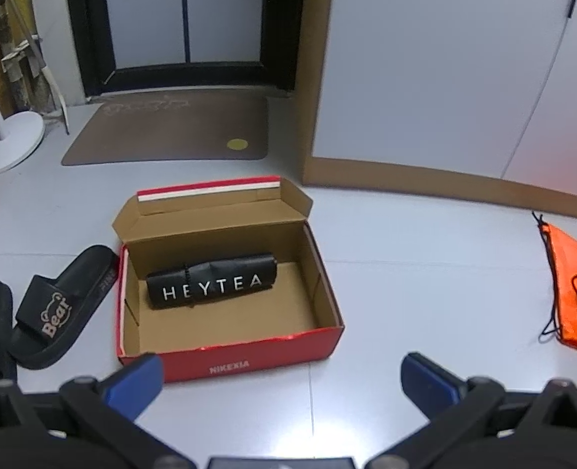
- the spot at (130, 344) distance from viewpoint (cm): 46.6
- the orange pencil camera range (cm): orange pencil not visible
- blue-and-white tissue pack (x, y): not in the image
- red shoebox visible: yep
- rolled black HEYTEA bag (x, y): (212, 287)
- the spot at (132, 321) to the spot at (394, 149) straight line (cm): 57.6
